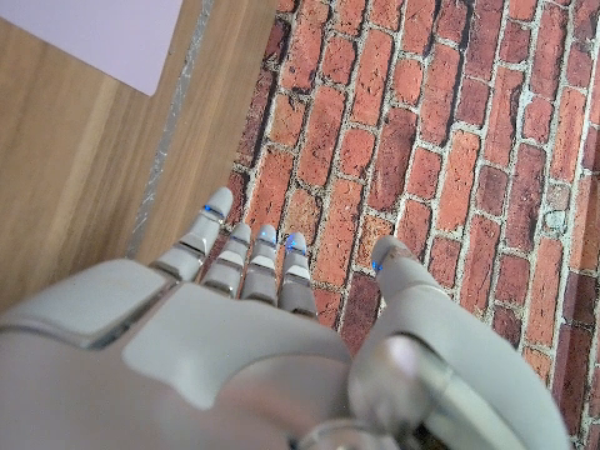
### I'd like to know the distance between the spot at pixel column 138, row 218 and the spot at pixel column 144, row 45. (in cm)
11.2

### Not the pixel distance, the real one: how far is the spot seen at column 104, row 35 from the spot at pixel column 565, row 145? (in cm)
77.4

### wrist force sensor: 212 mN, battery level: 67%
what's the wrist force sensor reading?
the wrist force sensor reads 212 mN.

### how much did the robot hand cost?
can't tell from the photo

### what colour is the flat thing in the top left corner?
pale purple

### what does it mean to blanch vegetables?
boil briefly, then chill in ice water

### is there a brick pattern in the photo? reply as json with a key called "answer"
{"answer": "yes"}

### the depth at the spot seen at column 104, row 35? (in cm)
14.2

